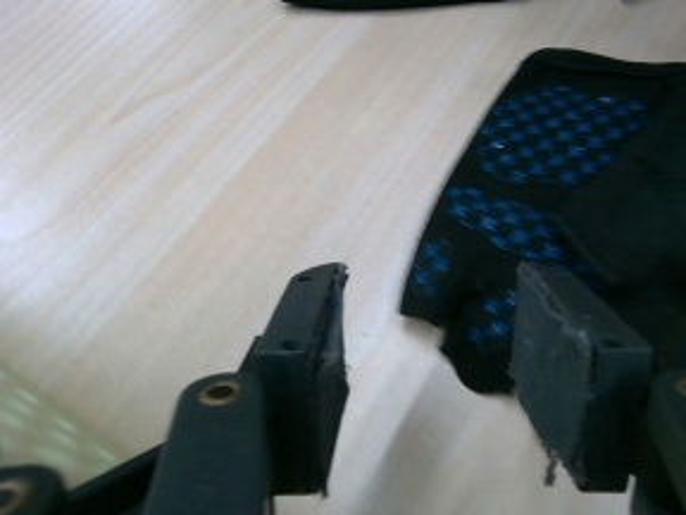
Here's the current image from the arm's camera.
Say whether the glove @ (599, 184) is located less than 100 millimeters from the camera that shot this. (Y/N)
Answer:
N.
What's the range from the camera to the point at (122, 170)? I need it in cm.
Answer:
Roughly 20.8 centimeters.
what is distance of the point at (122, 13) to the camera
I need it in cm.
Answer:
It's about 26.6 centimeters away.
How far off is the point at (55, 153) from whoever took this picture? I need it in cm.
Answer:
Somewhere near 22.1 centimeters.
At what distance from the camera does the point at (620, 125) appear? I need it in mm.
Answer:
Around 153 millimeters.
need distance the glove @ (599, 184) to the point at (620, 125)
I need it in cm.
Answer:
About 2.8 centimeters, straight-line.
